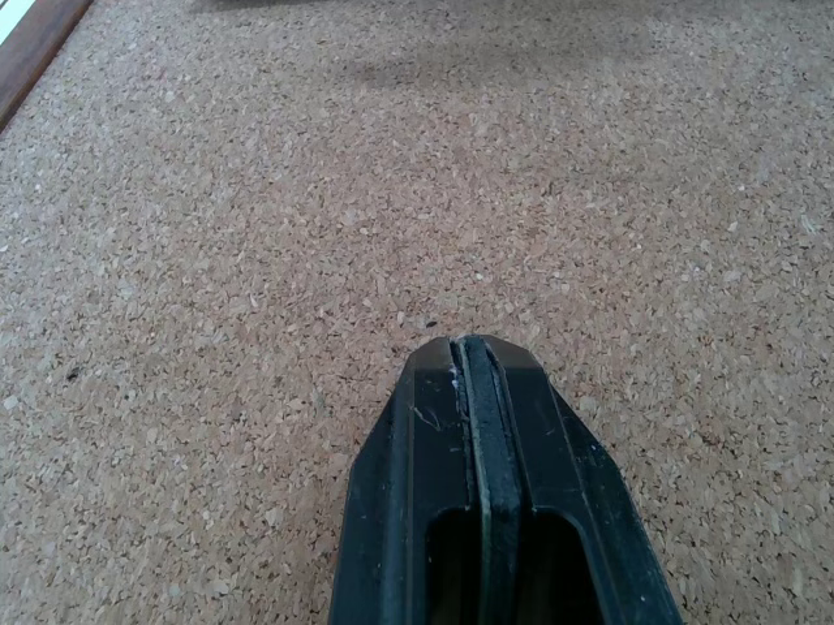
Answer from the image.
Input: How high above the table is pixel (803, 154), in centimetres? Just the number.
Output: 0.0
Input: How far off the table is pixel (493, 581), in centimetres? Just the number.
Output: 3.2
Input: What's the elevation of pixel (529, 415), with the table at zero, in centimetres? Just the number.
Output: 3.3
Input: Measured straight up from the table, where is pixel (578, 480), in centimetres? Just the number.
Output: 3.7
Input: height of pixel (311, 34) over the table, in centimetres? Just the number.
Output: 0.0
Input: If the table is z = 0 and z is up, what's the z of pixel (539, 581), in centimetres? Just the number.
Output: 3.2
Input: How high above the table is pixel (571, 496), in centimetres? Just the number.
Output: 3.9
